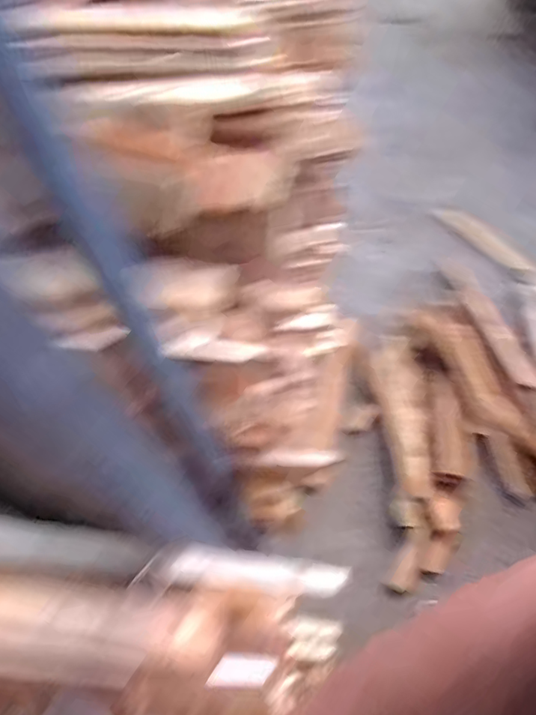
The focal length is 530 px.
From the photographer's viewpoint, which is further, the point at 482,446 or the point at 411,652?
the point at 482,446

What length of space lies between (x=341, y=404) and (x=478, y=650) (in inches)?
44.18

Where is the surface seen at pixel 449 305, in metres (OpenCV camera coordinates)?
(0.537, -0.154, 1.577)

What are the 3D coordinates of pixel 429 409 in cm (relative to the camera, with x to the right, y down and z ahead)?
(43.0, 13.9, 141.9)

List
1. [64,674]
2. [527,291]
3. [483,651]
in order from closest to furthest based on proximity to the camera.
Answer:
[483,651], [64,674], [527,291]

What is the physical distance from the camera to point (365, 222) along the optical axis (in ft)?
5.439

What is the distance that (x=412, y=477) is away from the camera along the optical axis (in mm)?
1354

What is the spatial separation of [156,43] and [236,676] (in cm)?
64.8

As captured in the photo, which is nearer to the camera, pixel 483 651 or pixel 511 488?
pixel 483 651

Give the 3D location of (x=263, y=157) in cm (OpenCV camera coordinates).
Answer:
(-0.4, -21.2, 56.5)

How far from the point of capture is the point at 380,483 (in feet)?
4.419

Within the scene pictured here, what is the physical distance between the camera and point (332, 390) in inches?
55.47

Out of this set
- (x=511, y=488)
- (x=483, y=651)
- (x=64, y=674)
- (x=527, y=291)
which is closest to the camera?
(x=483, y=651)

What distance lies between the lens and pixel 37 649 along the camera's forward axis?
1.306 feet

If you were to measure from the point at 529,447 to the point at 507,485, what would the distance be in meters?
0.117

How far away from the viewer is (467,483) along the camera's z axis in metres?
1.347

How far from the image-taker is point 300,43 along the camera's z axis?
857 millimetres

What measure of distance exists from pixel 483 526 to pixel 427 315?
569 mm

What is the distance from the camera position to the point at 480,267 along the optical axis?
5.416 ft

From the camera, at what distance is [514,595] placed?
276mm

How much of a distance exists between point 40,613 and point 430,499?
43.21 inches

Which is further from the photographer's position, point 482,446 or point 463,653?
point 482,446

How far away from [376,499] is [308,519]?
0.177 m
